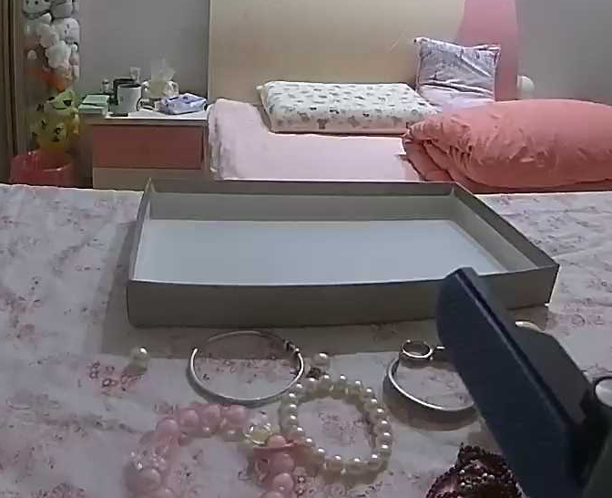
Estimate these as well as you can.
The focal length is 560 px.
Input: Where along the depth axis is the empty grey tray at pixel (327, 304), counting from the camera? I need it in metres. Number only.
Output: 0.383
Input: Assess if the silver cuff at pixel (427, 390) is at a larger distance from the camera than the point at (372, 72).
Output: Nope.
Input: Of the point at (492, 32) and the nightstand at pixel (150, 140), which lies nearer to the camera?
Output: nightstand at pixel (150, 140)
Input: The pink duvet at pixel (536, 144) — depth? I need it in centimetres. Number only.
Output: 138.2
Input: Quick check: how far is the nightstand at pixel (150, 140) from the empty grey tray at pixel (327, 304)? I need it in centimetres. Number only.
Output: 181.9
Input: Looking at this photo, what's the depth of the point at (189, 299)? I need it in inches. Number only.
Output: 14.3
